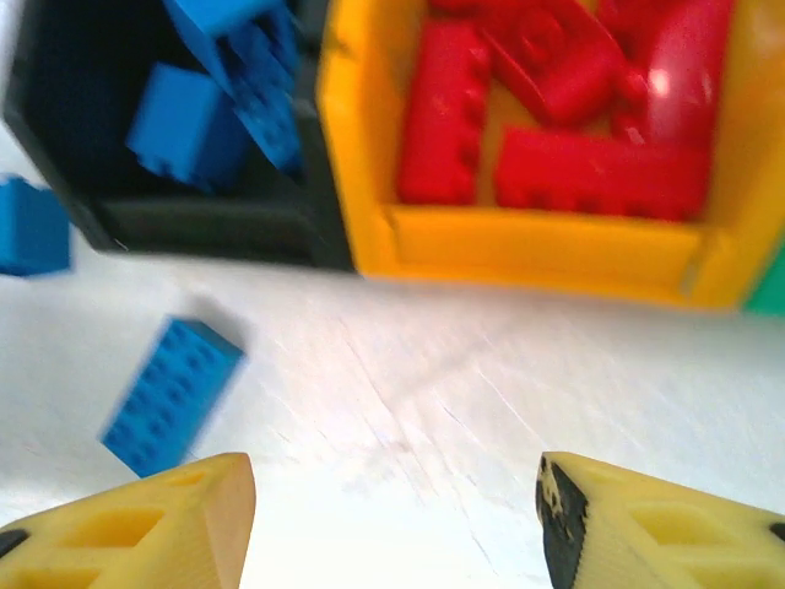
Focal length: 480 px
Input: Can you tell how far the black bin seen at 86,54 is from the camera? Round it. Say it as you would aloud.
Output: eighteen centimetres
Input: How should the TCP move vertically in its camera image, up or down, to point straight at the black bin?
Output: up
Input: Estimate the gripper-frame move that brings the fingertips to the tall blue brick seen at 33,221. Round it. Say it as you would aloud.
Output: left: seventeen centimetres, up: zero centimetres and forward: fifteen centimetres
Input: Is the gripper to the left of the hollow blue brick seen at 187,373 in the image?
Output: no
